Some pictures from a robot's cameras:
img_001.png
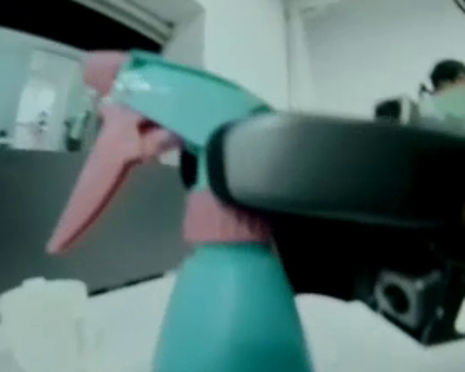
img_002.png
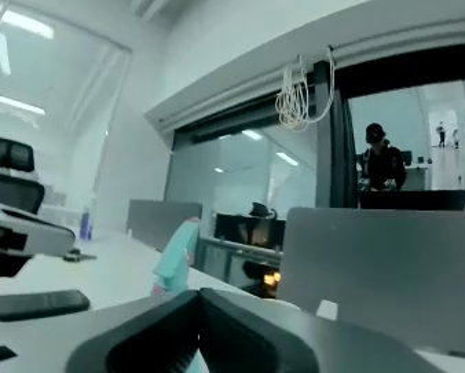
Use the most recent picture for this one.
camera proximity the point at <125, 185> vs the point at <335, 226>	point at <335, 226>
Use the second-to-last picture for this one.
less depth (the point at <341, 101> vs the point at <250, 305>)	point at <250, 305>
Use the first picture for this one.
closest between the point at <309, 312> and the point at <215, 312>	point at <215, 312>
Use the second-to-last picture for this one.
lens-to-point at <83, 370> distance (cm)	16.6
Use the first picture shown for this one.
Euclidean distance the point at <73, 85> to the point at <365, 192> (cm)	572.1
